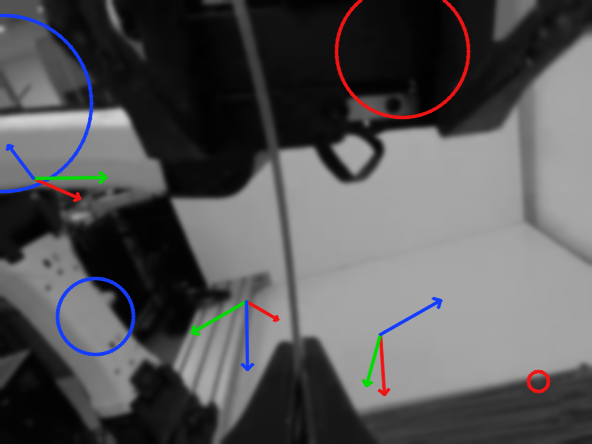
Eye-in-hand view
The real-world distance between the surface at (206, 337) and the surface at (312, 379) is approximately 70cm.
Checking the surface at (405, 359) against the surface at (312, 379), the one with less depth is the surface at (312, 379).
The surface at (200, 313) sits 79cm from the camera.
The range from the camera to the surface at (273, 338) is 71cm.
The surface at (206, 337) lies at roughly 72cm from the camera.
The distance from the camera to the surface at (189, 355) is 68cm.
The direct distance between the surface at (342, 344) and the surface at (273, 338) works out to 14cm.
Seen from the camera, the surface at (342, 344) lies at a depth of 64cm.
